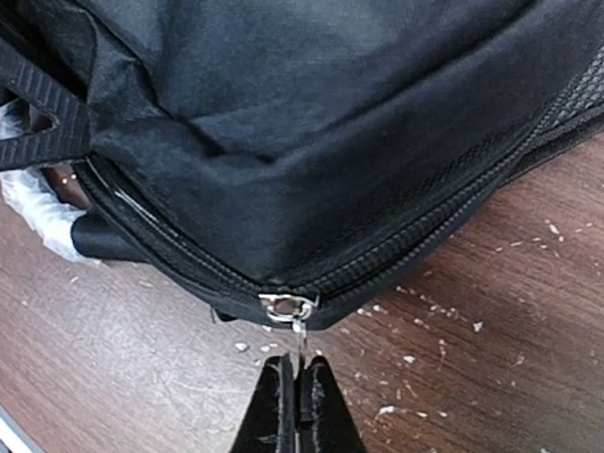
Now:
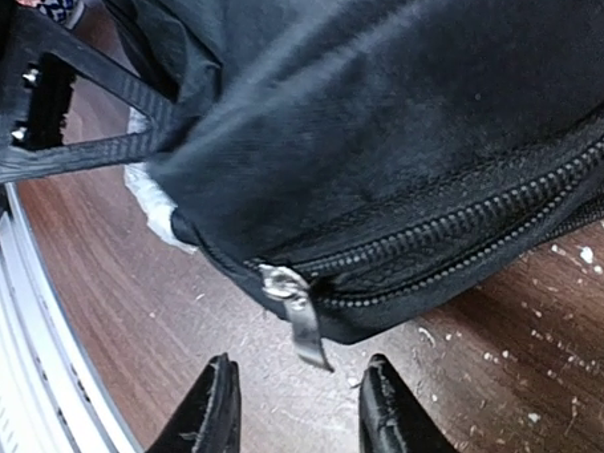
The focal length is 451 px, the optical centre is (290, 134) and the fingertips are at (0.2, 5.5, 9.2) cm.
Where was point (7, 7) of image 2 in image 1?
out of view
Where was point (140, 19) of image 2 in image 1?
[22, 4]
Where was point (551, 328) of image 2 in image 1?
[413, 284]
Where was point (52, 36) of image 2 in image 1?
out of view
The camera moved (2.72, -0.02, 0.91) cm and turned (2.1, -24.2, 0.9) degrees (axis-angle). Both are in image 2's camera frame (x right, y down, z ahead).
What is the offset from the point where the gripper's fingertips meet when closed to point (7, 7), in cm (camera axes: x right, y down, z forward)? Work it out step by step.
Match in image 1: out of view, so can't triangulate
Estimated depth ≈ 13.7 cm
Right of the camera ≈ -10.3 cm
Down from the camera ≈ -4.6 cm
From the fingertips = (right, down, depth) - fingertips = (-10.3, -4.6, 13.7) - (0.2, 5.5, 9.2) = (-10.5, -10.1, 4.5) cm
Would the fingertips close on that exact spot? no
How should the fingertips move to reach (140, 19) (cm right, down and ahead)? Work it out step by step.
Match in image 1: (22, 4)
Lens distortion: too large to triangulate
Estimated depth ≈ 19.5 cm
Right of the camera ≈ -6.9 cm
Down from the camera ≈ -5.3 cm
From the fingertips = (right, down, depth) - fingertips = (-6.9, -5.3, 19.5) - (0.2, 5.5, 9.2) = (-7.1, -10.8, 10.3) cm
Would the fingertips close on that exact spot? no
